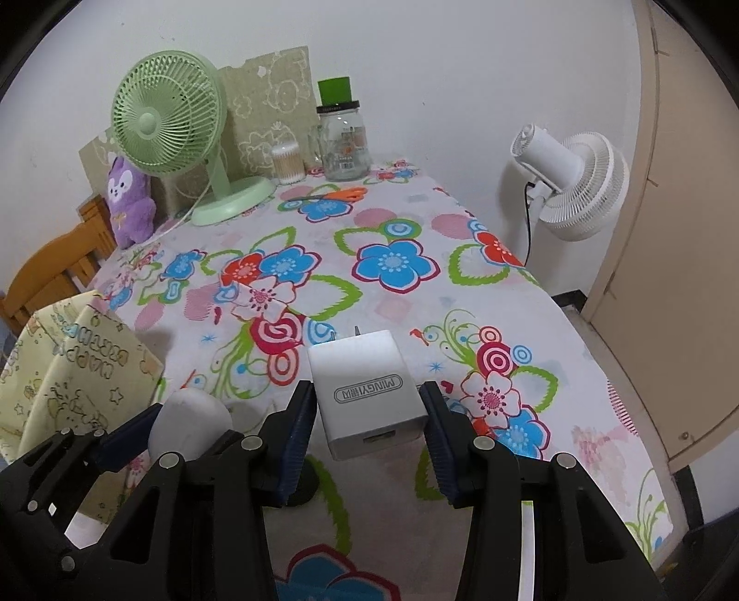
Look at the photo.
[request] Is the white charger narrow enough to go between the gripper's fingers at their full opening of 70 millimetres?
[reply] yes
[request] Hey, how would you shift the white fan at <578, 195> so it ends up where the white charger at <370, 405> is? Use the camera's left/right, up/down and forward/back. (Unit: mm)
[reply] left 437 millimetres / down 284 millimetres / back 327 millimetres
